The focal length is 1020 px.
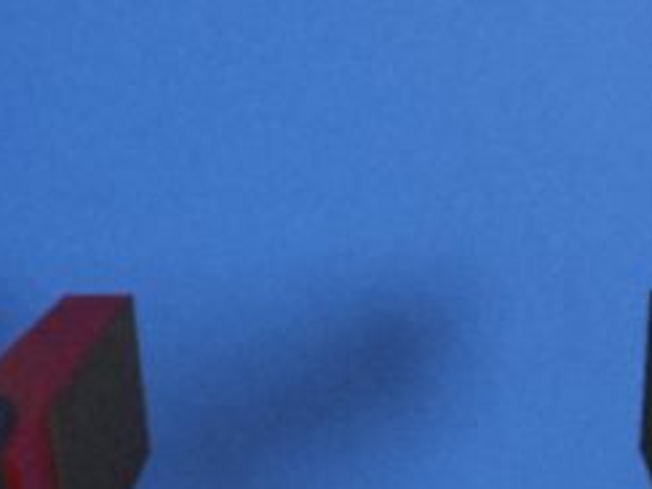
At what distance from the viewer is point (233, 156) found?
0.529 ft

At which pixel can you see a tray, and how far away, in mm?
(546,124), 156 mm

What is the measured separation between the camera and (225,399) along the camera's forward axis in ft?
0.578

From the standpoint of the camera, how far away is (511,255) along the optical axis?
0.164 m

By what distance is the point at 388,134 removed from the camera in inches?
6.23

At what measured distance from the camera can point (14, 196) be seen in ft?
0.545

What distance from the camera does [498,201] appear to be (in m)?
0.161

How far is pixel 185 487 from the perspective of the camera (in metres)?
0.183
